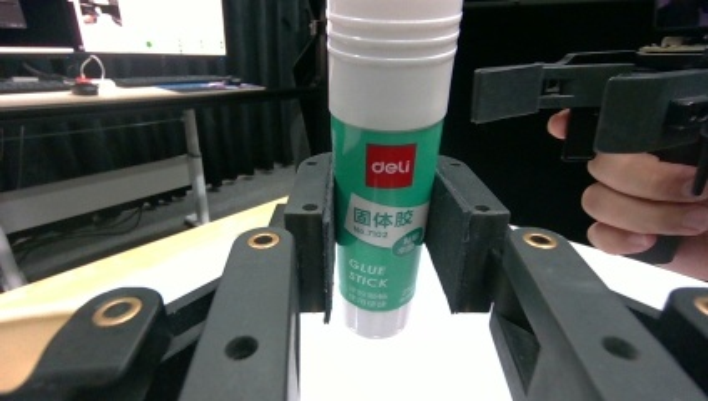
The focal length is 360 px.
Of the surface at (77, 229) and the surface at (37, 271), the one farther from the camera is the surface at (77, 229).
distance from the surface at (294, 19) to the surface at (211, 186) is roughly 1.28 m
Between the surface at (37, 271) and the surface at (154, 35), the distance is 1.07 m.
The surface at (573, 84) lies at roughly 0.17 m from the camera.
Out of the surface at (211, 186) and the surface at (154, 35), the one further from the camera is the surface at (211, 186).
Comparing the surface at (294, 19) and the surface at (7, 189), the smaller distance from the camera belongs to the surface at (7, 189).
